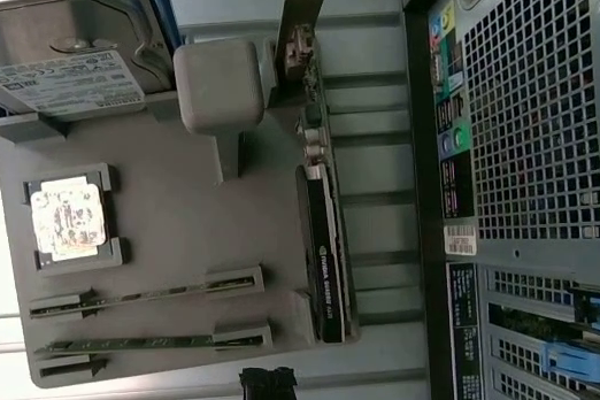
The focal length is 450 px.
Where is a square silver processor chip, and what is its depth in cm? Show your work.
Location: (67, 205)
Opposite edges: (62, 180), (73, 257)
Size in the image = √((73 − 62)² + (257 − 180)²) = 78 px
Physical size ≈ 4.8 cm
Distance from the camera = focal length × physical size / size in the image = 450 × 4.8 / 78 = 27.7 cm
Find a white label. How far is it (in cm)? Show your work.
Location: (460, 237)
Opposite edges: (460, 225), (460, 254)
Size in the image = 254 − 225 = 29 px
Physical size ≈ 1.7 cm
Distance from the camera = focal length × physical size / size in the image = 450 × 1.7 / 29 = 26.4 cm
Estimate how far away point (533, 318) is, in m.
0.231
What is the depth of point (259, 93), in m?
0.156
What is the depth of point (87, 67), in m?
0.207
